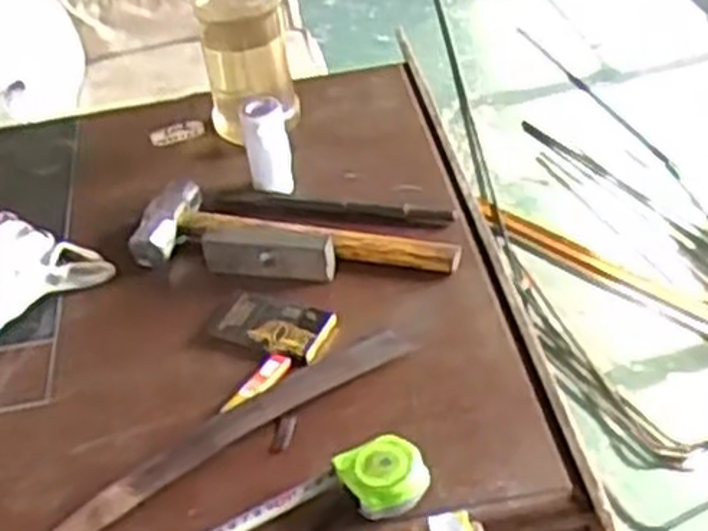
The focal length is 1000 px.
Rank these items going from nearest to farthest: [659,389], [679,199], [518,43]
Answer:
1. [659,389]
2. [679,199]
3. [518,43]

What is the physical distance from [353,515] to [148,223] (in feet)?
1.262

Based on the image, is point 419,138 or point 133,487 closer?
point 133,487

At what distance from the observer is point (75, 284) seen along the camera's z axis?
953 millimetres

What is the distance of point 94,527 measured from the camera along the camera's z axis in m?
0.735

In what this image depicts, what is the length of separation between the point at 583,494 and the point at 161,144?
0.644m

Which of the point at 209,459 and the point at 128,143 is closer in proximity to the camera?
the point at 209,459

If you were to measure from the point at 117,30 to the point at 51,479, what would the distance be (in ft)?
5.093

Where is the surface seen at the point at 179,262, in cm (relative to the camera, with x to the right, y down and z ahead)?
(-17.3, -0.3, 99.4)

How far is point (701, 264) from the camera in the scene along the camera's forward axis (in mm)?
1981

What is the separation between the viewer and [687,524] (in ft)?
5.107

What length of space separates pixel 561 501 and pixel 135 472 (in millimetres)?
317

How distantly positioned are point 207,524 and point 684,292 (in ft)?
4.581

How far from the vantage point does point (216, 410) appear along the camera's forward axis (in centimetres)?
82.3

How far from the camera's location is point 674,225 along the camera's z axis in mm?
2081

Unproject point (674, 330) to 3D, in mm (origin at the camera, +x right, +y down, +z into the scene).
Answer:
(602, 122, 1872)

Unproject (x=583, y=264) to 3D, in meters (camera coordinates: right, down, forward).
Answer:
(0.463, -0.003, 2.008)

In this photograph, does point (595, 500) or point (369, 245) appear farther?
point (369, 245)

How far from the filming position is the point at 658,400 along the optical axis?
173.2 cm

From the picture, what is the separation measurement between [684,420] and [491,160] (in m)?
0.824

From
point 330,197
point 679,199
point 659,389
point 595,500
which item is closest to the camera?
point 595,500

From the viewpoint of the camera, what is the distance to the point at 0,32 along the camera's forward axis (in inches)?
74.40

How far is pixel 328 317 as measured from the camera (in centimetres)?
87.4
